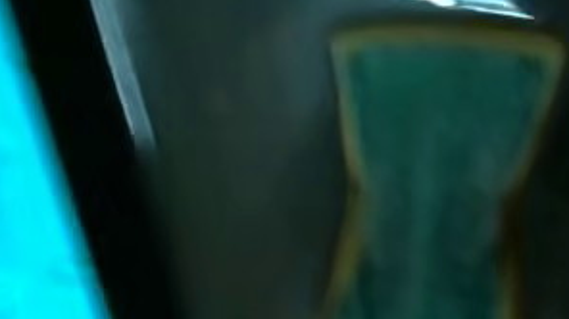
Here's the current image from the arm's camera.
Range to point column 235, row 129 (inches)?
7.9
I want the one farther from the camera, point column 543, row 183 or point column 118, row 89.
point column 118, row 89
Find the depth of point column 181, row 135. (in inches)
8.2
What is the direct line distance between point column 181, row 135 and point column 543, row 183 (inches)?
4.4
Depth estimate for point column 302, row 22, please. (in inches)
7.3
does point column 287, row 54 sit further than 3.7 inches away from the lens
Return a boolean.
True
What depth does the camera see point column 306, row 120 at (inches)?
7.6
